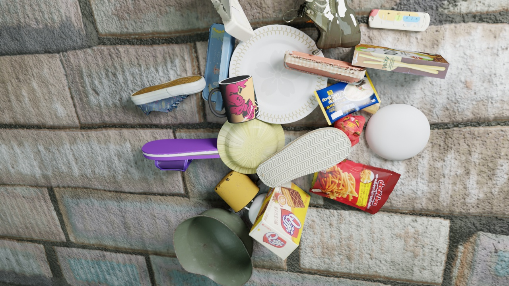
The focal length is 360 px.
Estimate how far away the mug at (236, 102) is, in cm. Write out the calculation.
Opposite edges: (207, 99), (256, 99)
Actual size across the view ≈ 11.9 cm
Apparent size = 256 - 207 = 49 px
Distance = focal length * actual size / apparent size = 360 * 11.9 / 49 = 87.4 cm
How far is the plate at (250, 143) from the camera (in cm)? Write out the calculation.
Opposite edges: (217, 145), (284, 145)
Actual size across the view ≈ 17.9 cm
Apparent size = 284 - 217 = 67 px
Distance = focal length * actual size / apparent size = 360 * 17.9 / 67 = 96.2 cm
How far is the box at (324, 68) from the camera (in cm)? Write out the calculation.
Opposite edges: (284, 57), (363, 76)
Actual size across the view ≈ 18.5 cm
Apparent size = sqrt((363 - 284)^2 + (76 - 57)^2) = 81 px
Distance = focal length * actual size / apparent size = 360 * 18.5 / 81 = 82.2 cm
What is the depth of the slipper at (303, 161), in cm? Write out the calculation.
Opposite edges: (260, 179), (346, 135)
Actual size across the view ≈ 24.6 cm
Apparent size = sqrt((346 - 260)^2 + (179 - 135)^2) = 97 px
Distance = focal length * actual size / apparent size = 360 * 24.6 / 97 = 91.3 cm
